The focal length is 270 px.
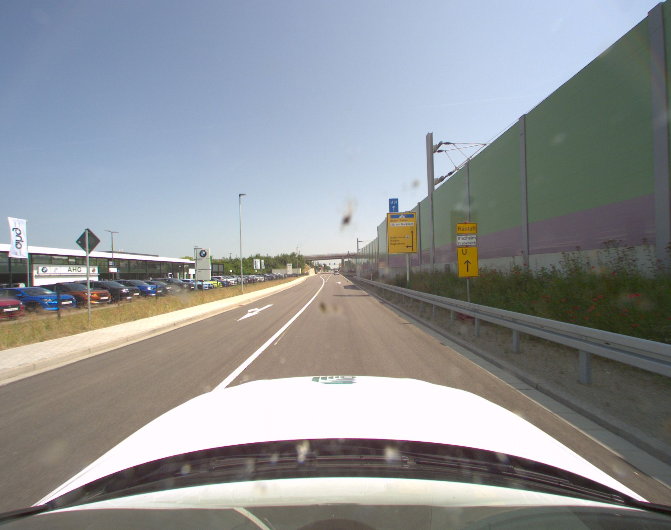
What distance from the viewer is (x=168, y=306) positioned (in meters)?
11.7

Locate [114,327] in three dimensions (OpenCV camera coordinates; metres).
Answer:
(-7.08, 1.97, 8.53)

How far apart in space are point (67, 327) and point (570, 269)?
13.5 meters

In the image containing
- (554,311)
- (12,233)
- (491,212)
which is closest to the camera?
(554,311)

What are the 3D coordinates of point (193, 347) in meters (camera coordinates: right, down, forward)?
(-3.28, 1.88, 6.15)

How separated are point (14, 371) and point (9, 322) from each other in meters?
3.13

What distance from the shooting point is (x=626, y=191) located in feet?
20.0

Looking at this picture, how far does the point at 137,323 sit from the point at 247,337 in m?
5.16

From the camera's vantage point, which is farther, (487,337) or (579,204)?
(579,204)

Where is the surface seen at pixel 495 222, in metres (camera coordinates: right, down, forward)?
(6.25, -1.63, 10.91)

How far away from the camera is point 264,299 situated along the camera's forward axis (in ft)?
59.2

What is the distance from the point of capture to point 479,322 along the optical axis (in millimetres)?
6256

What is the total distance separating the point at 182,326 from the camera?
9261 mm

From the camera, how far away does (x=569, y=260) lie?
647cm

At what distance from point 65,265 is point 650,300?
59239 millimetres

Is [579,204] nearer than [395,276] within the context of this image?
Yes

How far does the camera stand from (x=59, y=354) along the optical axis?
5.62 meters

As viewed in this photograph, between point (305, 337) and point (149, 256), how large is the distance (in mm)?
68100

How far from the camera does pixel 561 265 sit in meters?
6.38

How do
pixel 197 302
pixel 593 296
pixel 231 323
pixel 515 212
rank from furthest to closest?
1. pixel 197 302
2. pixel 515 212
3. pixel 231 323
4. pixel 593 296

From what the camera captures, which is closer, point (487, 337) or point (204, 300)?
point (487, 337)

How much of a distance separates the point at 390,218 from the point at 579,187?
1081 cm

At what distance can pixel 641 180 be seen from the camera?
582 centimetres
